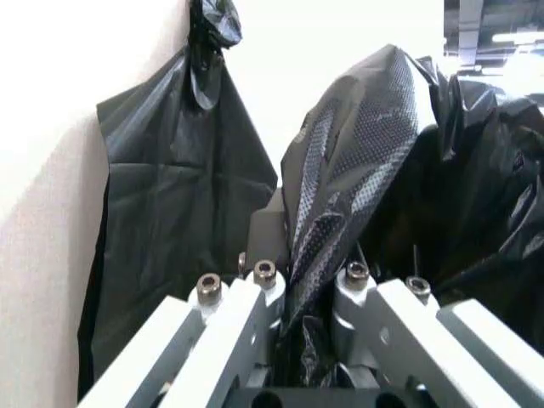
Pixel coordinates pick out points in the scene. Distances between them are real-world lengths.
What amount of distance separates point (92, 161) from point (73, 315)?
124 millimetres

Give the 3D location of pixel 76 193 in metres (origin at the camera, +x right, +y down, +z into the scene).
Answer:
(-0.194, -0.011, 0.274)

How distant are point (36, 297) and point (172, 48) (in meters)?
0.24

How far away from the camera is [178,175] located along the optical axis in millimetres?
354

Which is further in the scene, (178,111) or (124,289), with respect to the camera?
(178,111)

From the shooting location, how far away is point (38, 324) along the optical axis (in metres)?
0.26

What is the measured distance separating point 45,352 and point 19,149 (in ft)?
0.49

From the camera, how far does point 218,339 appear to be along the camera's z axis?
0.229 ft

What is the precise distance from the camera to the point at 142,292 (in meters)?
0.32

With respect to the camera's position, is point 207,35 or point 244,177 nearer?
point 207,35

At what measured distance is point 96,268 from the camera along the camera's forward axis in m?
0.24

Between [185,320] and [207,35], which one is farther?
[207,35]

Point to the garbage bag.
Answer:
(340, 205)

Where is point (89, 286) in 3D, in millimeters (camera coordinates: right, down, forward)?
(-161, 52, 244)

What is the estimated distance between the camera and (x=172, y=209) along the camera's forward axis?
35.4 cm

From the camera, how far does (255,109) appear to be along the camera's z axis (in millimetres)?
490

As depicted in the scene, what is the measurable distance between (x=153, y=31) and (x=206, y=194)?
169 mm

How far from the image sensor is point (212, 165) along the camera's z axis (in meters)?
0.41
